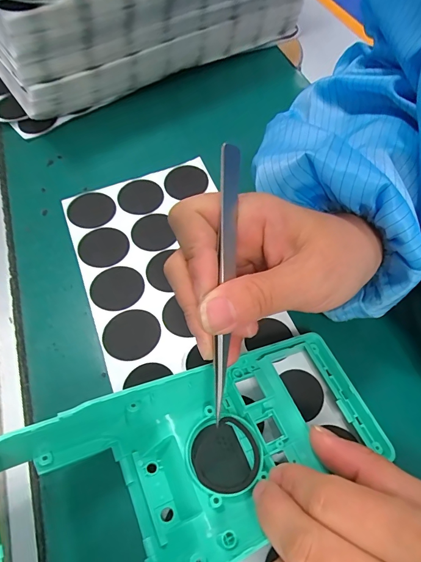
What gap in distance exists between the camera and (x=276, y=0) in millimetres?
379

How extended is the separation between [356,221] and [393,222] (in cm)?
2.3

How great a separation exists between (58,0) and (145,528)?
342mm

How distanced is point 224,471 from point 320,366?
8.1cm

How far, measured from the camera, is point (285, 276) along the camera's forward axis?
0.493ft

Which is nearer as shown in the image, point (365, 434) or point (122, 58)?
point (365, 434)

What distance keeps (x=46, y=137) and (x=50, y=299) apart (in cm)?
16.9

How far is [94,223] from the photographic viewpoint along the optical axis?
27.6 centimetres

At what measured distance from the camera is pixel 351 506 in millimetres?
115

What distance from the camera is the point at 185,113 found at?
354 millimetres

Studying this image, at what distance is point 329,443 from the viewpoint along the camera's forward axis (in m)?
0.154

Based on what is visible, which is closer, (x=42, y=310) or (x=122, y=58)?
(x=42, y=310)

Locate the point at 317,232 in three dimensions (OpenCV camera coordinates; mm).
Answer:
(49, -21, 159)

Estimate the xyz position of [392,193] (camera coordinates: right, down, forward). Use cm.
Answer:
(8.3, -3.9, 15.8)

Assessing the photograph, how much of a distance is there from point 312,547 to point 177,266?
0.117 meters

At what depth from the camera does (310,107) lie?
279 millimetres

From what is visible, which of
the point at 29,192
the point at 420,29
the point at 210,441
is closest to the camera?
the point at 210,441

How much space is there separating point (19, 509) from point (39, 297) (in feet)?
0.404

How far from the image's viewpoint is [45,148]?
331 millimetres

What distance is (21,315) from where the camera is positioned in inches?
9.50

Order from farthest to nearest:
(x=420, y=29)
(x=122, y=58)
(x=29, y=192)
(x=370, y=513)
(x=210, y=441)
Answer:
(x=122, y=58)
(x=29, y=192)
(x=420, y=29)
(x=210, y=441)
(x=370, y=513)

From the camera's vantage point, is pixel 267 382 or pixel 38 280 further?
pixel 38 280

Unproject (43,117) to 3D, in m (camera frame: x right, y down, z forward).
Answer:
(-0.142, -0.140, 0.338)
